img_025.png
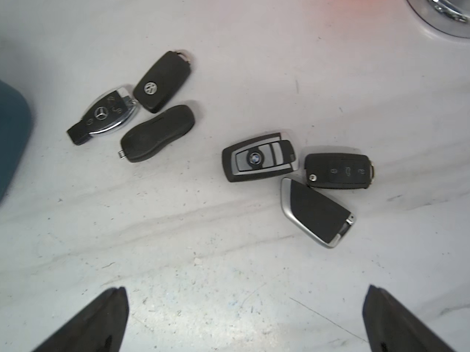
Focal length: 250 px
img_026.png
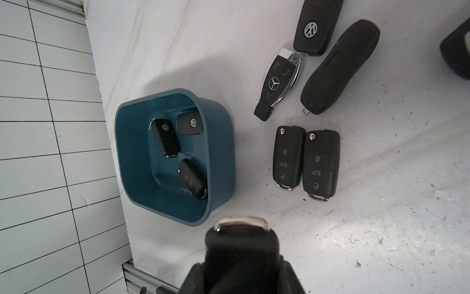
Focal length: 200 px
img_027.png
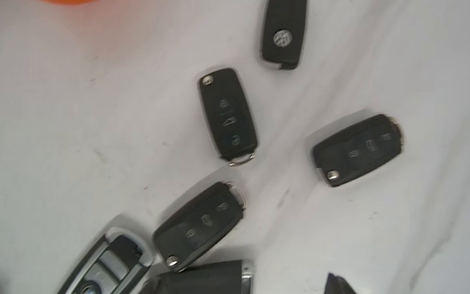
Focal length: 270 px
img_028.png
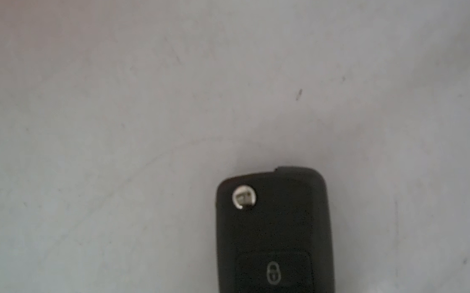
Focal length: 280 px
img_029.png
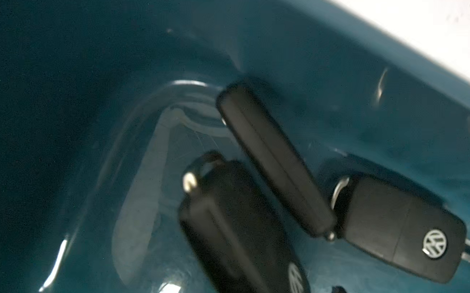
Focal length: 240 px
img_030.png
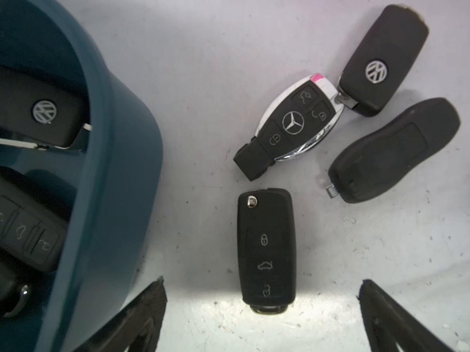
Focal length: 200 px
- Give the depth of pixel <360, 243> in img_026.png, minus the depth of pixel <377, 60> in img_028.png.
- 11.1 cm
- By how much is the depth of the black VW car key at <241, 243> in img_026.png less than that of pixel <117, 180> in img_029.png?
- 4.0 cm
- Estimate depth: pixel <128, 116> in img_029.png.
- ~11.8 cm
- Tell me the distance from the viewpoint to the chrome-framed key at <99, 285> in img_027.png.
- ~18.7 cm
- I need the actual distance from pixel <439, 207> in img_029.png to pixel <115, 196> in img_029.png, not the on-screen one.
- ~14.3 cm
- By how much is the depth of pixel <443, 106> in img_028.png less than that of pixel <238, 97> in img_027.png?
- 12.1 cm
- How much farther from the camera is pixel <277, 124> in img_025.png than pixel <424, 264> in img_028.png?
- 18.4 cm
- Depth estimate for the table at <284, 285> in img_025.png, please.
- ~24.6 cm
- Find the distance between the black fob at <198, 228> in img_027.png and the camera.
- ~18.8 cm
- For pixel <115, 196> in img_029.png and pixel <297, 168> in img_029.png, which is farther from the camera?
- pixel <115, 196> in img_029.png
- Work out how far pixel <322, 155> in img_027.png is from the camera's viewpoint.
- ~19.2 cm
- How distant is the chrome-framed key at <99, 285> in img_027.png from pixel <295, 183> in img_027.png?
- ~15.2 cm
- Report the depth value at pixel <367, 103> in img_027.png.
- ~21.0 cm
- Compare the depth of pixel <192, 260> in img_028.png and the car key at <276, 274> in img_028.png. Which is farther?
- pixel <192, 260> in img_028.png
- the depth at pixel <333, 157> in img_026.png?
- ~19.0 cm
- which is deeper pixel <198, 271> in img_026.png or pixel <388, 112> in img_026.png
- pixel <388, 112> in img_026.png
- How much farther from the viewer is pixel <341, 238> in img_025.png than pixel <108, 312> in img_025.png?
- ~14.6 cm
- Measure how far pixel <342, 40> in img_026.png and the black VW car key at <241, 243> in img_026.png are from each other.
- ~18.0 cm
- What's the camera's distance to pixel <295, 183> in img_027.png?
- ~20.4 cm
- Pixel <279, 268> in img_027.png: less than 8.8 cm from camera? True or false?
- false
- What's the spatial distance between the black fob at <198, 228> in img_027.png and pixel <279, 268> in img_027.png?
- ~6.6 cm
